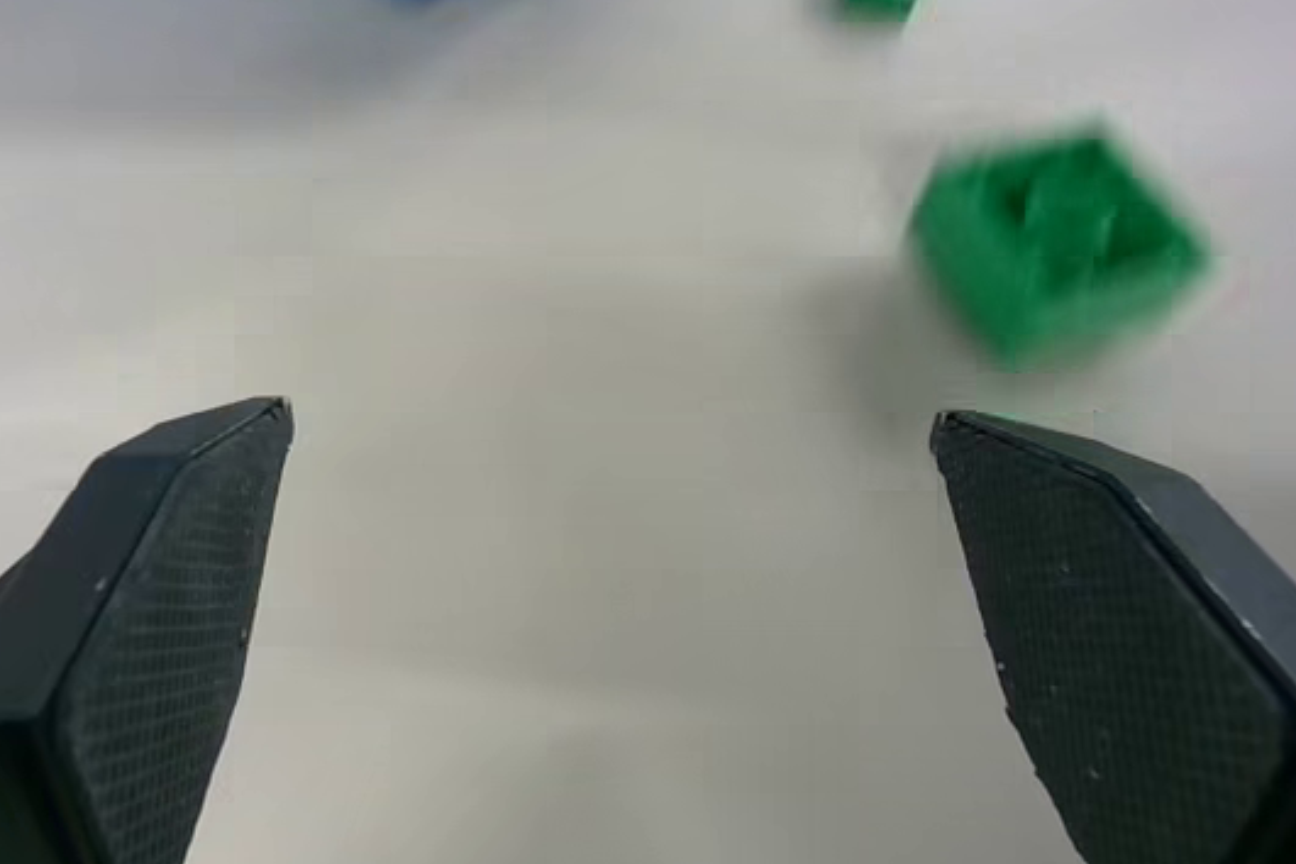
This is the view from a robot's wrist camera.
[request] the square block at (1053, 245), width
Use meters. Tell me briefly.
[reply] Width-wise, the square block at (1053, 245) comes in at 0.038 m.
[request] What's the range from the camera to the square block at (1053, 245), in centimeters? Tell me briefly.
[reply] The depth of the square block at (1053, 245) is 15.9 cm.
